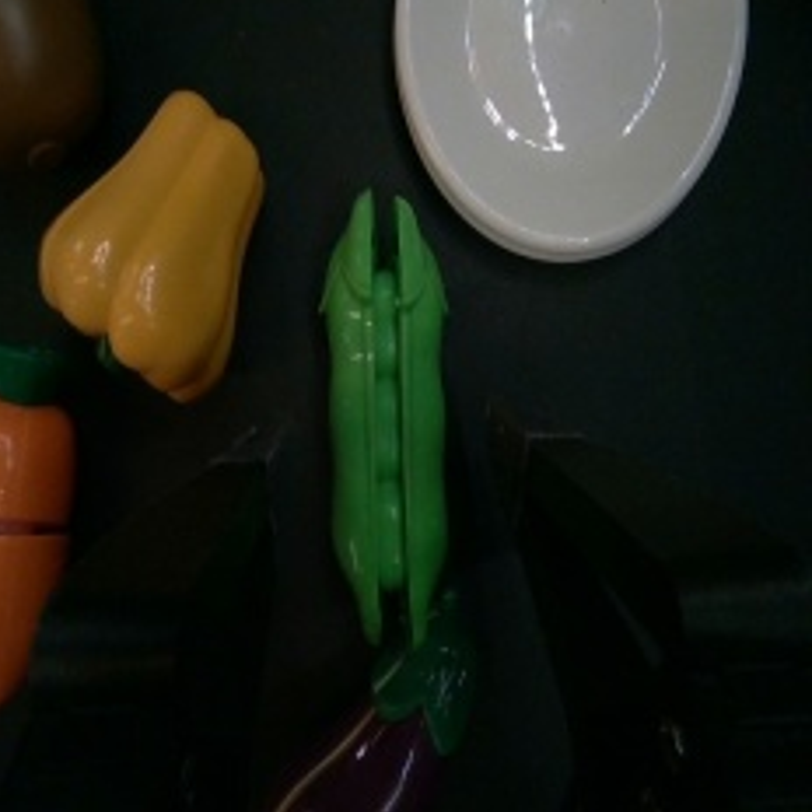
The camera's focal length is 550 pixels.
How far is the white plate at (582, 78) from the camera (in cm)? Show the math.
Actual size ≈ 10.6 cm
Edge pixels: (400, 91), (736, 91)
Size in pixels = 736 - 400 = 336 px
Depth = focal length × actual size / size in pixels = 550 × 10.6 / 336 = 17.4 cm
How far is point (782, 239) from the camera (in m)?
0.179
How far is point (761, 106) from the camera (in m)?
0.181
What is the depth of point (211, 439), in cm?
18.3
